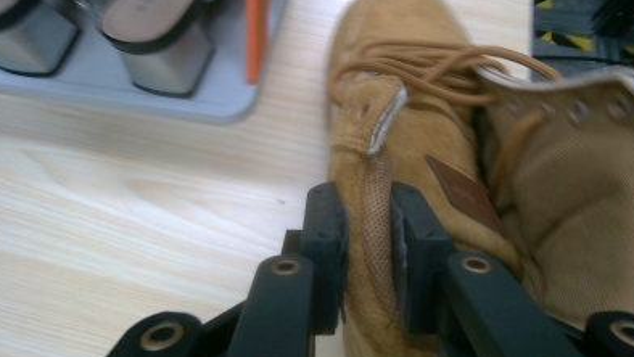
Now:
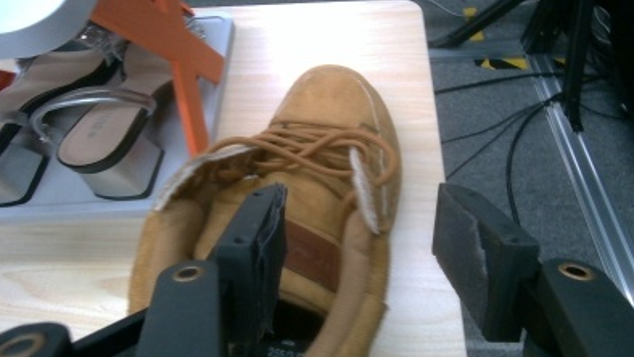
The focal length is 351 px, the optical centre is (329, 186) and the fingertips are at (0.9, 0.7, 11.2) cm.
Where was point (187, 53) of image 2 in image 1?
out of view
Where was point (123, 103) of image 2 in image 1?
out of view
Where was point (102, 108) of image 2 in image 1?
out of view
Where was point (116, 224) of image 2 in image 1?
[152, 121]
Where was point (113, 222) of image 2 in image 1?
[149, 119]
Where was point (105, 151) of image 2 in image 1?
[156, 31]
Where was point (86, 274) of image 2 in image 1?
[113, 169]
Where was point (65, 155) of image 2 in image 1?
[109, 26]
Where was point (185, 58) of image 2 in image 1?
out of view
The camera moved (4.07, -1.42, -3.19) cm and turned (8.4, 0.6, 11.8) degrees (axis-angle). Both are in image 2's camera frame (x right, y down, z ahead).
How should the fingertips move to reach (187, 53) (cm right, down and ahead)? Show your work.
Match in image 1: out of view, so can't triangulate
Estimated depth ≈ 27.6 cm
Right of the camera = (x − centre x) × depth / focal length = (187 − 329) × 27.6 / 351 = -11.2 cm
Down from the camera = (y − centre y) × depth / focal length = (53 − 186) × 27.6 / 351 = -10.5 cm
From the fingertips = (right, down, depth) − fingertips = (-11.2, -10.5, 27.6) − (0.9, 0.7, 11.2) = (-12.1, -11.2, 16.4) cm
If I closed now, would that point be between the fingertips? no
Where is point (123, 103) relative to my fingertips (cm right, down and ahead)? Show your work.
Match in image 1: out of view, so can't triangulate
Estimated depth ≈ 27.9 cm
Right of the camera = (x − centre x) × depth / focal length = (123 − 329) × 27.9 / 351 = -16.4 cm
Down from the camera = (y − centre y) × depth / focal length = (103 − 186) × 27.9 / 351 = -6.6 cm
From the fingertips = (right, down, depth) − fingertips = (-16.4, -6.6, 27.9) − (0.9, 0.7, 11.2) = (-17.3, -7.3, 16.7) cm
If I closed now, would that point be between the fingertips? no
